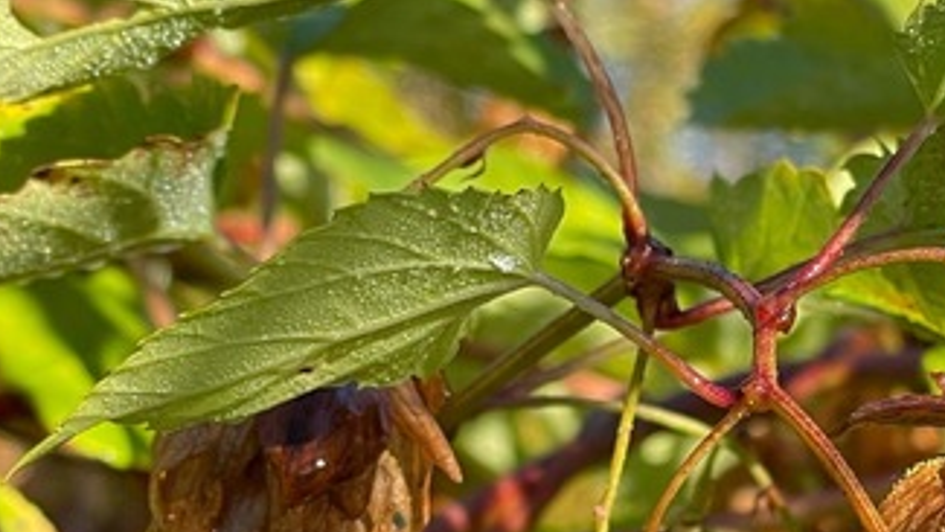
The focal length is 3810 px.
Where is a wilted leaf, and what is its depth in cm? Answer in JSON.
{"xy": [335, 306], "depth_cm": 31.7}
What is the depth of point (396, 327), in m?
0.322
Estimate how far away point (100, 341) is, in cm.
46.8
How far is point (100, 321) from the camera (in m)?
0.469
